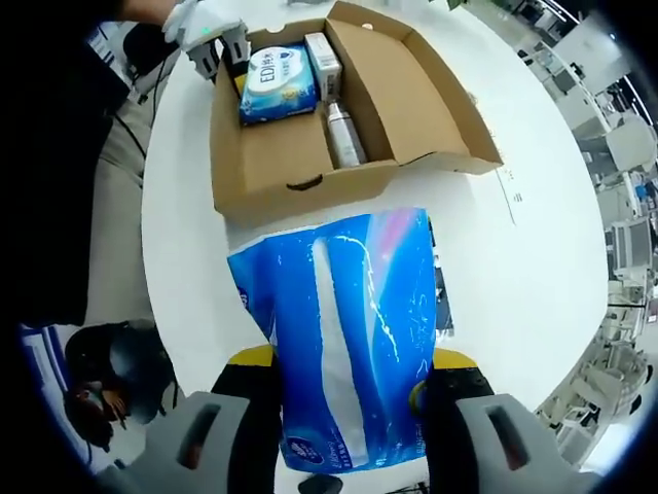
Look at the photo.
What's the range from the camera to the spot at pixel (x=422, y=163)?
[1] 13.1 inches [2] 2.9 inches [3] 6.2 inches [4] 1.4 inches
[3]
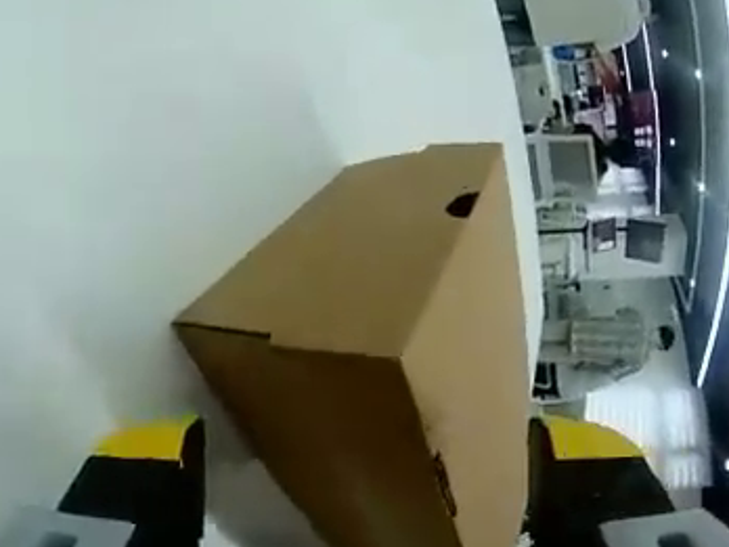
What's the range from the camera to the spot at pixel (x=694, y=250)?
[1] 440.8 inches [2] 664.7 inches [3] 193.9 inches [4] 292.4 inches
[3]
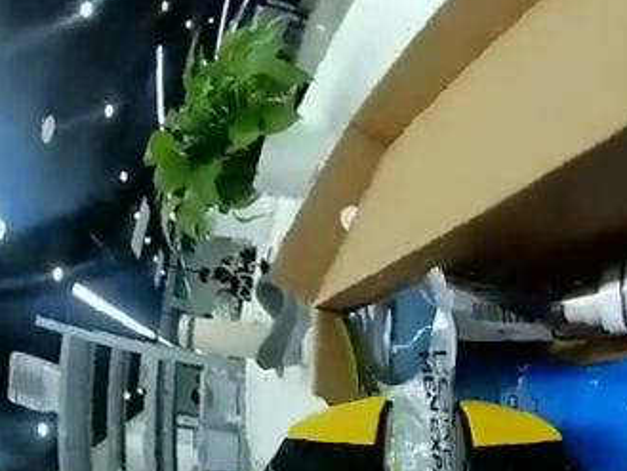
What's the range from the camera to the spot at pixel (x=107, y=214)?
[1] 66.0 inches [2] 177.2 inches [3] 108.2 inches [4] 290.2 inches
[2]
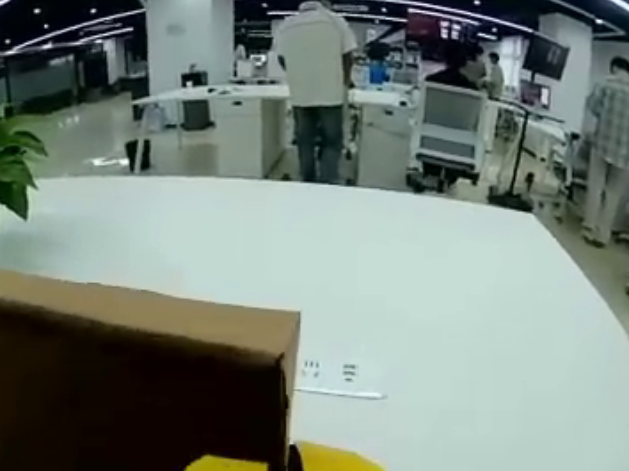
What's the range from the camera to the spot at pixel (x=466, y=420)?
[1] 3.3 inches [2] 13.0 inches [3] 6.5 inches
[2]
